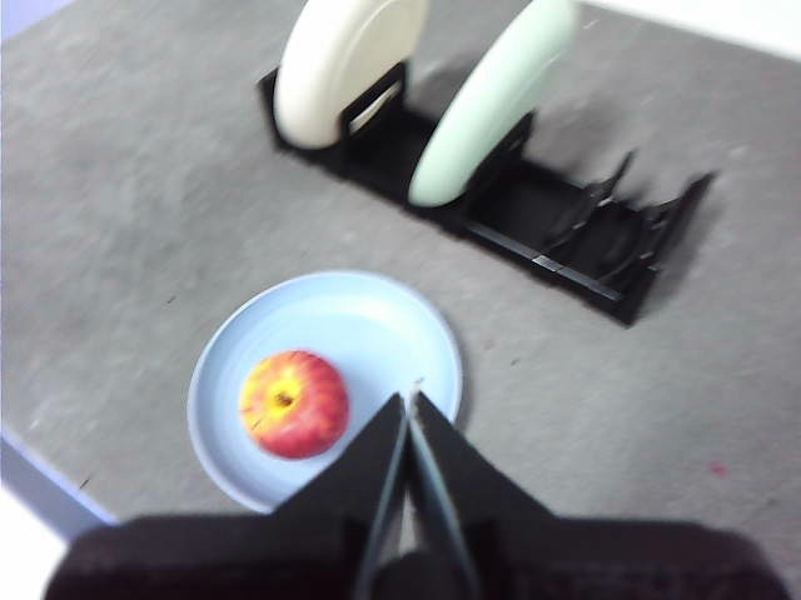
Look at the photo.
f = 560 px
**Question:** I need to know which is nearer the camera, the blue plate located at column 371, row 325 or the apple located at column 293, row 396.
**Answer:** The apple is closer.

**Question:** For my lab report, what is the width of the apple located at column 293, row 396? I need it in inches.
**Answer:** Roughly 3 inches.

